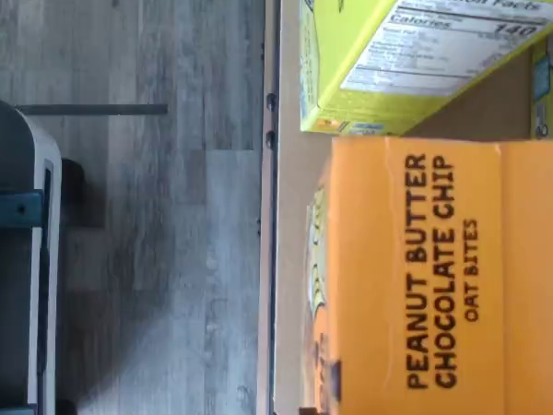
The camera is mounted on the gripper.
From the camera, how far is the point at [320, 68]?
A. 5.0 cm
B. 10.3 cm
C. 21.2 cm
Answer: C. 21.2 cm
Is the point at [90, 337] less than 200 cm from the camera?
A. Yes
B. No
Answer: A. Yes
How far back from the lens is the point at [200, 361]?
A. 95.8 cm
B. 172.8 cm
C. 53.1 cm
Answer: A. 95.8 cm
